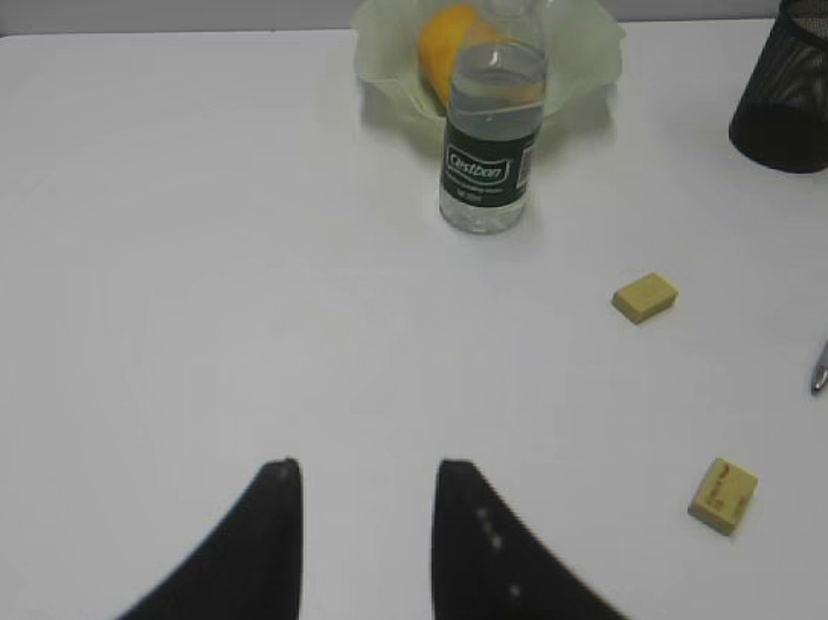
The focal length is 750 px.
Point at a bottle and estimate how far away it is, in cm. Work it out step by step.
Position in the image: (499, 66)
Opposite edges: (451, 97), (541, 108)
Size in the image = sqrt((541 - 451)^2 + (108 - 97)^2) = 91 px
Actual size ≈ 5.4 cm
Depth = focal length * actual size / size in the image = 750 * 5.4 / 91 = 44.5 cm
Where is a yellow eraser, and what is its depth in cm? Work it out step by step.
Position in the image: (720, 501)
Opposite edges: (709, 525), (737, 467)
Size in the image = sqrt((737 - 709)^2 + (525 - 467)^2) = 64 px
Actual size ≈ 3.3 cm
Depth = focal length * actual size / size in the image = 750 * 3.3 / 64 = 38.7 cm
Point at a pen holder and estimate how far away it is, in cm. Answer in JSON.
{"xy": [784, 124], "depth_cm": 52.8}
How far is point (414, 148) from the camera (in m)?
0.567
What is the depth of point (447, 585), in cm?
10.5
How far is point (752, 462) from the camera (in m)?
0.389
